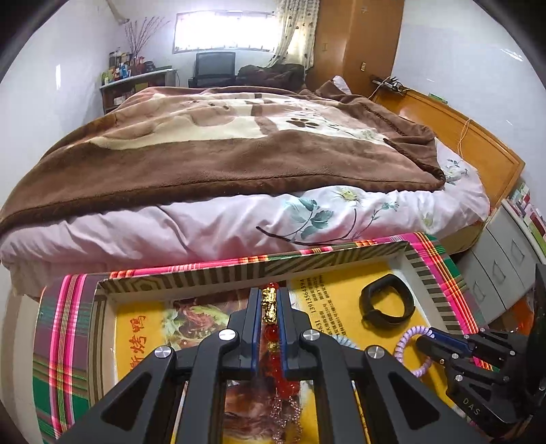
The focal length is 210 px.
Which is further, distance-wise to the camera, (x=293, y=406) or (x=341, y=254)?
(x=341, y=254)

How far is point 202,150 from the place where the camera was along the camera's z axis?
1.503 feet

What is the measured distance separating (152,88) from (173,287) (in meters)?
1.583

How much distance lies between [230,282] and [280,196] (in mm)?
242

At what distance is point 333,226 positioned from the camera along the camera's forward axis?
0.356m

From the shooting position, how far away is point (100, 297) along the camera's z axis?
12.8cm

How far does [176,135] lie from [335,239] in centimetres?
50.2

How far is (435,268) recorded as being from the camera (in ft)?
0.768

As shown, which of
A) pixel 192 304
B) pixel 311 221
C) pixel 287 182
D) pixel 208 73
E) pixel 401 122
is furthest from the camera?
pixel 208 73

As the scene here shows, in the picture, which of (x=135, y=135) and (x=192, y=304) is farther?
(x=135, y=135)

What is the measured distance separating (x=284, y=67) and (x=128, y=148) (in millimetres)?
2063

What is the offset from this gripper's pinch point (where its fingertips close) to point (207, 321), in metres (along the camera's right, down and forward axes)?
(-0.052, 0.034, 0.029)

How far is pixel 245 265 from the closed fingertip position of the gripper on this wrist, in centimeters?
4.5

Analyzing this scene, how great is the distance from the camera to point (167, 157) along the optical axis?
41.4 cm

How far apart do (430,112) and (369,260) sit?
1.637 metres

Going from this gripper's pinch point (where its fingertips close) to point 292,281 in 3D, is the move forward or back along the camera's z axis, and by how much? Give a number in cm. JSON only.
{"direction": "forward", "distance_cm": 6.4}

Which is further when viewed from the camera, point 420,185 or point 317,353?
point 420,185

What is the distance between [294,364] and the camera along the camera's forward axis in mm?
65

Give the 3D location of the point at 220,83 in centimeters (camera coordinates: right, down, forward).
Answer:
(-52.3, -161.1, 168.6)

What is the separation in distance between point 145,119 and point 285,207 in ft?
2.139

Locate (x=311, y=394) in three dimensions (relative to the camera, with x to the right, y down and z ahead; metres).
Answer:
(0.031, 0.118, 0.125)

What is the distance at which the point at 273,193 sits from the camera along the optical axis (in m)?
0.385

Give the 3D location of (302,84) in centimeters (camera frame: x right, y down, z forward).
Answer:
(34.3, -165.5, 178.6)

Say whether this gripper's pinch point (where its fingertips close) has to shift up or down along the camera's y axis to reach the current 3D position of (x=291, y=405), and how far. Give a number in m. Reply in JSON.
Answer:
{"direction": "down", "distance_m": 0.088}

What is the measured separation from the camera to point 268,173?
0.412 m

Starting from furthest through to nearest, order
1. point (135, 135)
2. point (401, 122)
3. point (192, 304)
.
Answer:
point (401, 122) → point (135, 135) → point (192, 304)

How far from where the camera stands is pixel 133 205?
0.304 metres
